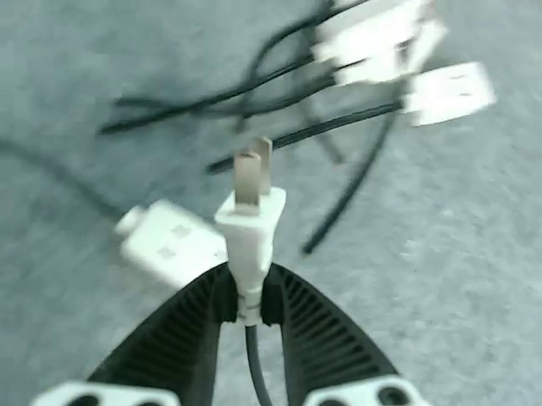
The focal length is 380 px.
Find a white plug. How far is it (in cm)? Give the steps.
Position in the image: (251, 222)
Opposite edges: (215, 223), (273, 235)
Span in pixels = sqrt((273 - 215)^2 + (235 - 223)^2) = 59 px
Real span: about 1.4 cm
Depth = focal length * real span / span in pixels = 380 * 1.4 / 59 = 9.0 cm
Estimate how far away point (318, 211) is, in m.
0.213
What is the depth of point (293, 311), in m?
0.101
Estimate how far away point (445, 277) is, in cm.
22.6
